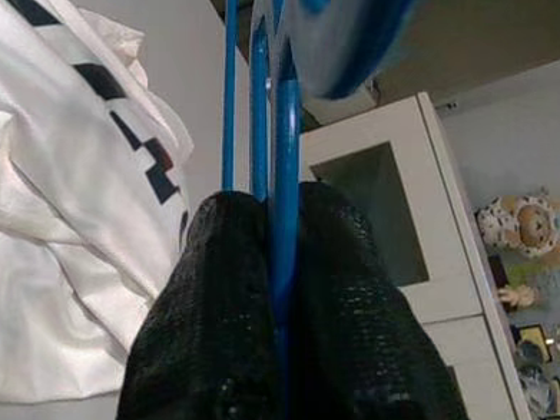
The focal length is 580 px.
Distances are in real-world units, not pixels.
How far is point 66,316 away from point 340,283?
275 millimetres

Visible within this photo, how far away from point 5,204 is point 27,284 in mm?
48

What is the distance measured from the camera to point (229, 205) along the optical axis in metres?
0.079

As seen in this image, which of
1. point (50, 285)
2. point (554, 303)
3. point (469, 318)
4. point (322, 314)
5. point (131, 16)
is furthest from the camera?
point (554, 303)

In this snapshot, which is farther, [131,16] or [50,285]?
[131,16]

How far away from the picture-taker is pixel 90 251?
306 millimetres

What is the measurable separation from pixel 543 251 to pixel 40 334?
113.7 cm

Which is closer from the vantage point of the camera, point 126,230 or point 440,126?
point 126,230

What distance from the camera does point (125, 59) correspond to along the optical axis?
1.424 feet

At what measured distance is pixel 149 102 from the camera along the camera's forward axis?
1.255ft

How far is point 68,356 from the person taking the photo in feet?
1.026

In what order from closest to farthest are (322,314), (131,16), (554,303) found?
(322,314) < (131,16) < (554,303)

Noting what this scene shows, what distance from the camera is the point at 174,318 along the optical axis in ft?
0.212

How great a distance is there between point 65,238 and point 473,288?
0.777 meters

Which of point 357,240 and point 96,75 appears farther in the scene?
point 96,75

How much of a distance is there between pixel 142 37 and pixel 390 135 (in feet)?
2.112

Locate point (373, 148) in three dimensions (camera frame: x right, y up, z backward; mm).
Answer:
(161, 110, -1034)

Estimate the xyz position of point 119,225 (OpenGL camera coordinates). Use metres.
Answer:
(-0.088, -0.009, -0.311)

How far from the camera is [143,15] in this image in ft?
1.663

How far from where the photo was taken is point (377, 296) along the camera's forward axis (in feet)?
0.222

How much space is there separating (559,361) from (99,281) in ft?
3.616

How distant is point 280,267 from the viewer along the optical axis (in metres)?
0.075

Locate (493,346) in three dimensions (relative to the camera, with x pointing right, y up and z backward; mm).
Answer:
(316, -201, -928)
